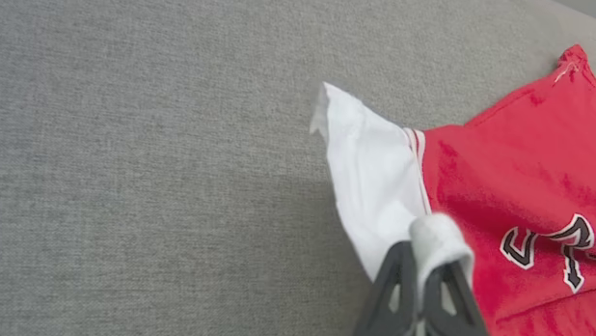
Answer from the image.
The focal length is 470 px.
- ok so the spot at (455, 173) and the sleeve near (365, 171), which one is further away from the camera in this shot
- I'd go with the spot at (455, 173).
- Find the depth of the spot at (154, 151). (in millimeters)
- 224 mm, roughly.
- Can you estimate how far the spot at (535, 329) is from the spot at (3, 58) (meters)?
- About 0.281 m apart.
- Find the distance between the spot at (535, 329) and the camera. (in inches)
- Somewhere near 8.9 in.
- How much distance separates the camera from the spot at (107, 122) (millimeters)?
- 226 mm, roughly.
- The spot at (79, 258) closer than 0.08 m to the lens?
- No.
